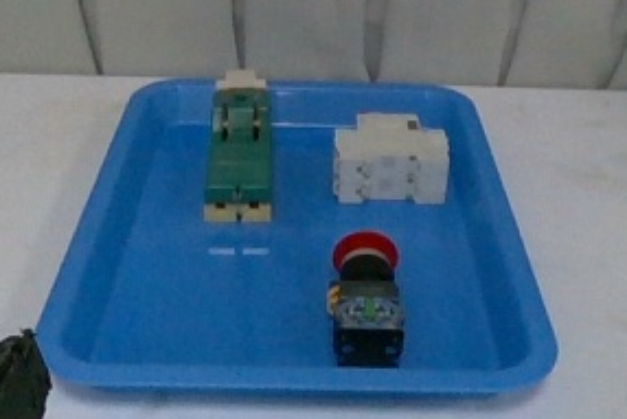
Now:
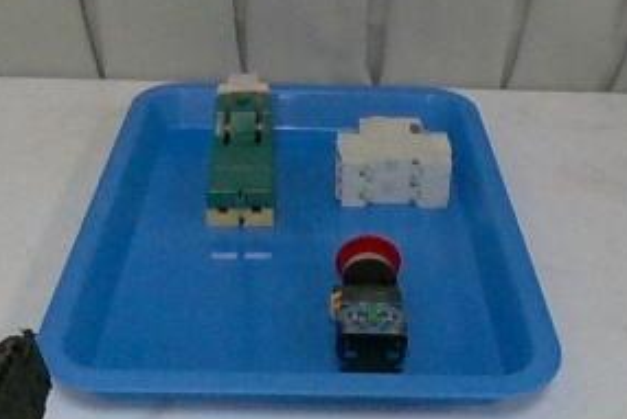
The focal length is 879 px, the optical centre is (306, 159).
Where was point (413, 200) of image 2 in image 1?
[410, 196]
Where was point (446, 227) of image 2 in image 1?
[443, 222]
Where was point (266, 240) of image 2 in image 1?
[263, 235]
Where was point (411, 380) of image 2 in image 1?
[408, 375]
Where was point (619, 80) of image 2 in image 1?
[616, 77]
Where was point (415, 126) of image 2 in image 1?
[412, 122]
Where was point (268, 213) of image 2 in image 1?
[266, 209]
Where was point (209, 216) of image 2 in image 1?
[207, 211]
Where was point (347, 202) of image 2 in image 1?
[344, 198]
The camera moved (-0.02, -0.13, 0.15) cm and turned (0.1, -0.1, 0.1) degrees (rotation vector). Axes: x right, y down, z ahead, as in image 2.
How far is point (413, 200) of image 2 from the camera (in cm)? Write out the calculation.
In image 1: (410, 196)
Lens distortion: small
Corrected for the turn = (410, 196) rotated by (-0.1, 0.1, -0.1) degrees = (412, 197)
Shift in y = 197 - 200 = -3 px, too small to triangulate
Estimated depth ≈ 59.5 cm
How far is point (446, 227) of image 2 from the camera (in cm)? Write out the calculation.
In image 1: (443, 222)
Lens distortion: small
Corrected for the turn = (443, 222) rotated by (-0.1, 0.1, -0.1) degrees = (445, 223)
Shift in y = 223 - 227 = -4 px, too small to triangulate
Estimated depth ≈ 57.6 cm
